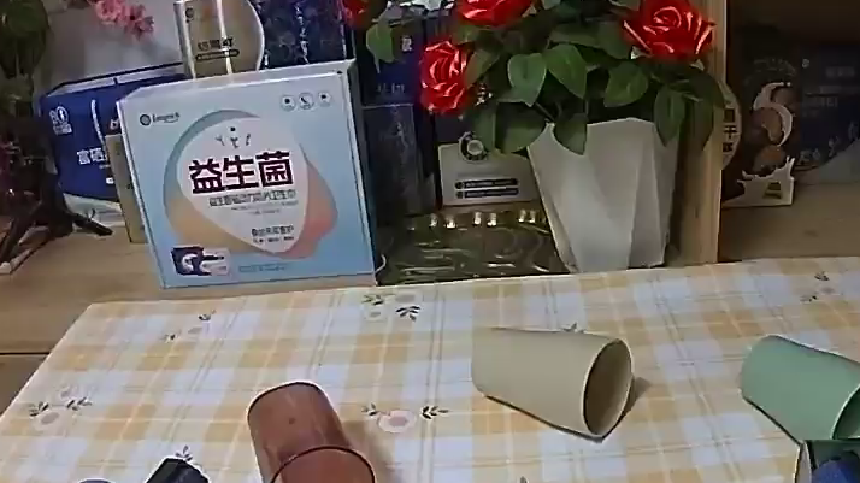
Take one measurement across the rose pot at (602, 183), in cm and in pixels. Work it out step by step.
Actual size: about 13.3 cm
Opposite edges: (542, 202), (672, 189)
Size in pixels = sqrt((672 - 542)^2 + (202 - 189)^2) = 131 px
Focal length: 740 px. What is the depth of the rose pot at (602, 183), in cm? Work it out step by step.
Depth = focal length * actual size / size in pixels = 740 * 13.3 / 131 = 75.1 cm
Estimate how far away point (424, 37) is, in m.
0.830
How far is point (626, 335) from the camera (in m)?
0.641
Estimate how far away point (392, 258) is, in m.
0.864
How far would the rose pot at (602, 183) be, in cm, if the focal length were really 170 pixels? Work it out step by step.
Depth = focal length * actual size / size in pixels = 170 * 13.3 / 131 = 17.3 cm
